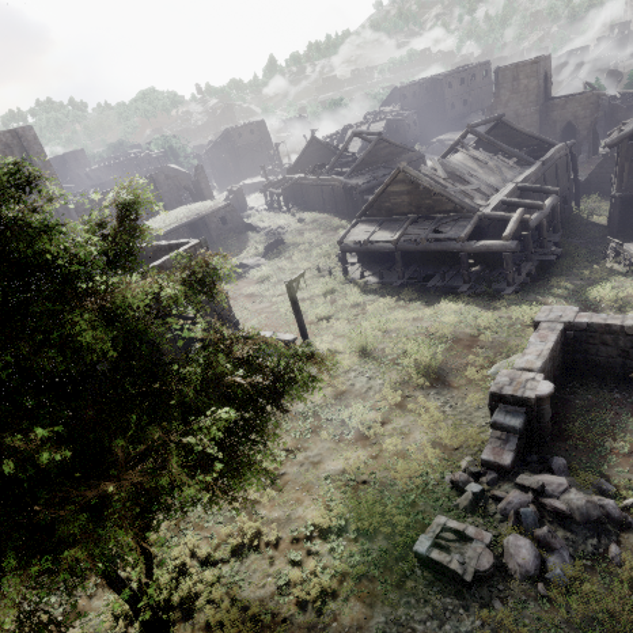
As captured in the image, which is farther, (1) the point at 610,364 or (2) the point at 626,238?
(2) the point at 626,238

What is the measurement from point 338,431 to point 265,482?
312 cm

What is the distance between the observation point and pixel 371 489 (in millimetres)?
12196

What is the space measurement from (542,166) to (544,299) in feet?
43.7

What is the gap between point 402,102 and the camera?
67.3 m

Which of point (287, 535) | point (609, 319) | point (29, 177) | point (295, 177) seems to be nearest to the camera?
point (29, 177)

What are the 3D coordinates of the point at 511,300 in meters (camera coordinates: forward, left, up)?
(21.94, -9.86, 0.75)

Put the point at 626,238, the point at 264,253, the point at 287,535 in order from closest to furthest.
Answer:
the point at 287,535 < the point at 626,238 < the point at 264,253

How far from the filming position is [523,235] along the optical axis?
934 inches

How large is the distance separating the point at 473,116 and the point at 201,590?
229 ft

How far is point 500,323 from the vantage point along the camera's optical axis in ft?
65.7

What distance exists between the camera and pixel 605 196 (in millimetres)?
37876

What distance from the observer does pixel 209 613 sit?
9660 mm

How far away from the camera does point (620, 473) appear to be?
11686 millimetres

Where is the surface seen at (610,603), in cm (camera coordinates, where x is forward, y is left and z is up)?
(861, -606, -593)

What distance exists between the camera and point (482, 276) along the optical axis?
81.4 ft

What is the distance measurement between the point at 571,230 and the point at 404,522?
29012 mm

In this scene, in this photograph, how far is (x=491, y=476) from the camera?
11.9 metres

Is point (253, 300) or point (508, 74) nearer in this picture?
point (253, 300)

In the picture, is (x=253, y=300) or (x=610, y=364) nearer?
(x=610, y=364)

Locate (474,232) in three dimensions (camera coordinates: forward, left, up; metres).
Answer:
(25.38, -9.18, 4.79)

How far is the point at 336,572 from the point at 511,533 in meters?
4.42

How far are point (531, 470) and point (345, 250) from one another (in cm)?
2008
